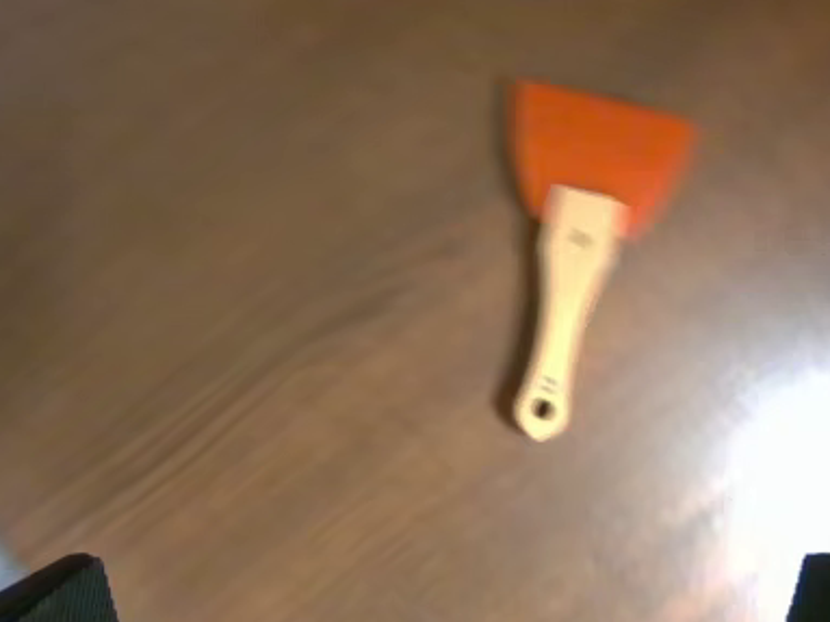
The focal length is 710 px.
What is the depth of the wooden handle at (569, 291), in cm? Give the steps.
Real span ≈ 12.8 cm
Edges: (539, 438), (590, 194)
Apparent span = √((590 - 539)² + (438 - 194)²) = 249 px
Depth = focal length × real span / apparent span = 710 × 12.8 / 249 = 36.5 cm
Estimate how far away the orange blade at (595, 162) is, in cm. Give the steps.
Real span ≈ 8.8 cm
Edges: (514, 145), (677, 180)
Apparent span = √((677 - 514)² + (180 - 145)²) = 167 px
Depth = focal length × real span / apparent span = 710 × 8.8 / 167 = 37.4 cm
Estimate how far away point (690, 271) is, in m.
0.379
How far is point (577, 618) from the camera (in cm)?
37.8
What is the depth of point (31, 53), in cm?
36.7
